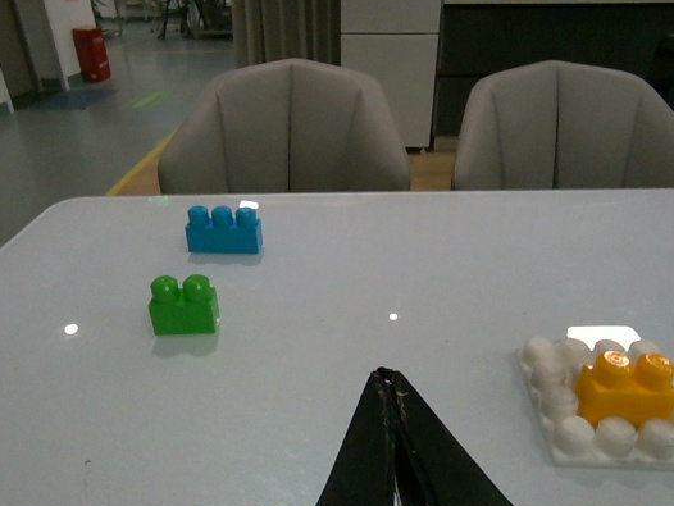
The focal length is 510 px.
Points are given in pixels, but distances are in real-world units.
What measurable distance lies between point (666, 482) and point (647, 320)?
221mm

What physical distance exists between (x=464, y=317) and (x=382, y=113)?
505 mm

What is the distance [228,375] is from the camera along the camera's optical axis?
18.67 inches

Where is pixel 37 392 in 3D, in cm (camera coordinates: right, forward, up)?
(-27.4, 45.6, -12.8)

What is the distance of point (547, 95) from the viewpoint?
97.5 centimetres

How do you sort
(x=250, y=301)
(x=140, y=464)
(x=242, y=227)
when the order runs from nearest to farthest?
(x=140, y=464)
(x=250, y=301)
(x=242, y=227)

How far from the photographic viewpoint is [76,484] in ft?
1.220

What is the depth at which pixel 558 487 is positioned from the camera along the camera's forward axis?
36.7 centimetres

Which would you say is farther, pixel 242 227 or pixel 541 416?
pixel 242 227

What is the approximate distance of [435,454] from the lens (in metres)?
0.075

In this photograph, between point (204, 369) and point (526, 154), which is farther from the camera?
point (526, 154)

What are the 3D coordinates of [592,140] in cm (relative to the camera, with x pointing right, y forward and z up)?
(48.0, 96.9, 21.2)

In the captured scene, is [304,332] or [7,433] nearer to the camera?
[7,433]

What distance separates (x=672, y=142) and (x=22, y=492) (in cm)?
107.9

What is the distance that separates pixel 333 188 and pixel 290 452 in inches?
25.04

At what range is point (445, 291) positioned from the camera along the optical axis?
0.606 metres

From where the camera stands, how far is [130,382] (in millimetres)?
466

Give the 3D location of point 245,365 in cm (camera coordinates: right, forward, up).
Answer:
(-8.8, 48.7, -10.8)

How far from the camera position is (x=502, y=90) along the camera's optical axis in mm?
978

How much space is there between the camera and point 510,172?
100.5cm

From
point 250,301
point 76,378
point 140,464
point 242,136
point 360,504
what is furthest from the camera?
point 242,136

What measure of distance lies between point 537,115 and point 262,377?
2.535 ft

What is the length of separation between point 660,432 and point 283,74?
0.791 m
